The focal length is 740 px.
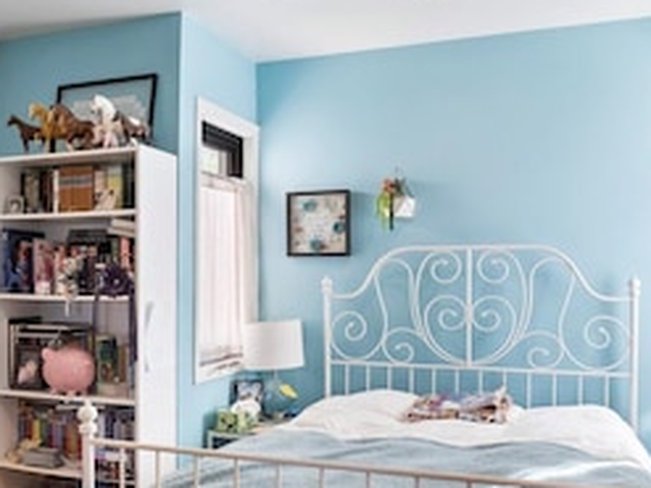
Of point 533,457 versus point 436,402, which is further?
point 436,402

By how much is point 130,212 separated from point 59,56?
1.05m

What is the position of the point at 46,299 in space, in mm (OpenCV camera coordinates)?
(-1243, 249, 3123)

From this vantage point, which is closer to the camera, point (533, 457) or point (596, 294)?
point (533, 457)

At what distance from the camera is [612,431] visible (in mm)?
2976

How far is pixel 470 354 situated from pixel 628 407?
2.36 ft

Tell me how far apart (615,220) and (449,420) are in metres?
1.29

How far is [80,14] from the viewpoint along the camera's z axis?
10.9 feet

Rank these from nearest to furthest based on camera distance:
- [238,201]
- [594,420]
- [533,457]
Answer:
[533,457] < [594,420] < [238,201]

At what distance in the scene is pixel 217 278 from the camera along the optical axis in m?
3.65

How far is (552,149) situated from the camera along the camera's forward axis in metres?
3.73

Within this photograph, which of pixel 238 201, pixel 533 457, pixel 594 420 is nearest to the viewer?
pixel 533 457

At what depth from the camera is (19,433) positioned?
10.8ft

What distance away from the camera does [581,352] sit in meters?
3.61

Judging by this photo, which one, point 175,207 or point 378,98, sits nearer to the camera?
point 175,207

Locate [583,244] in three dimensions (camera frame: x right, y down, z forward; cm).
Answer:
(119, 2, 366)

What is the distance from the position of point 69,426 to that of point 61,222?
941mm

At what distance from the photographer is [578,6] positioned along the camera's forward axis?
349 cm

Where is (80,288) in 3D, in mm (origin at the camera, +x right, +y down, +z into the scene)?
(-1088, 202, 3131)

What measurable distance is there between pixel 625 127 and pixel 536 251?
683mm

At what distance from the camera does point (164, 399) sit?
10.3 ft

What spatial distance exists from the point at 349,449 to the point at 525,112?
1993 millimetres

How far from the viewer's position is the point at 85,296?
3.08m
